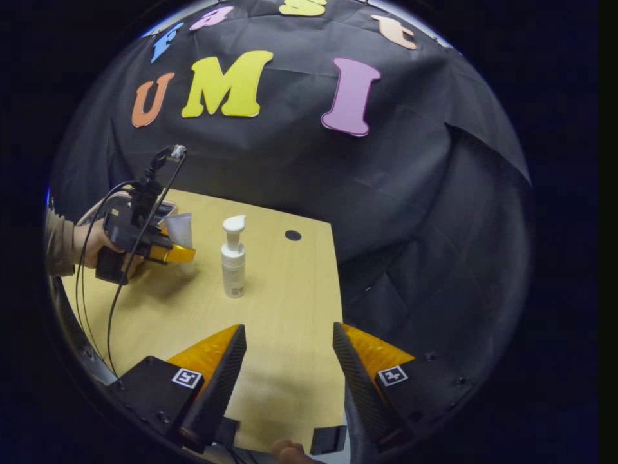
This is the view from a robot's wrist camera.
Does the surface at (433,287) lie farther from the camera than the surface at (230,276)? (Y/N)
Y
How far does the surface at (256,198) sit from the surface at (181,129) (m)?
0.439
Under 0.58 m from the camera, the surface at (370,245)? (Y/N)
N
